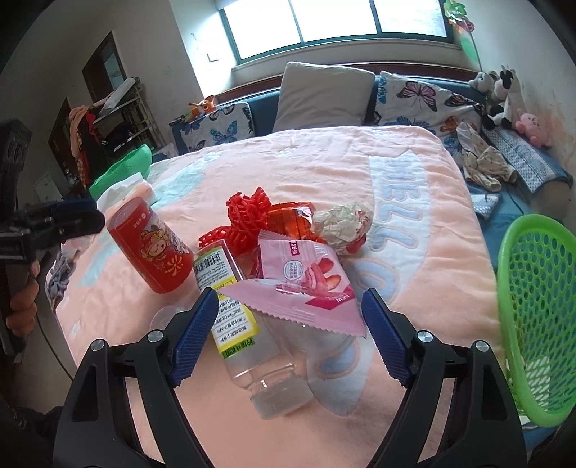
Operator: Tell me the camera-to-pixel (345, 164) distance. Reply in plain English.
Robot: 14.2 inches.
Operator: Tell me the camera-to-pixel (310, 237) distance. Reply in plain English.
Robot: Approximately 8.5 inches.
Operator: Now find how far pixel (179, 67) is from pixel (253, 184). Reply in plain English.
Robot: I get 63.9 inches.
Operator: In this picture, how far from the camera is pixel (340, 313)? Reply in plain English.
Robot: Depth: 4.1 inches.
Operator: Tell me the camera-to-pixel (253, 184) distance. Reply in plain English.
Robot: About 15.1 inches from the camera.
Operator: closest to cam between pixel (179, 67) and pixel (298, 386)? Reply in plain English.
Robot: Pixel (298, 386), I think.
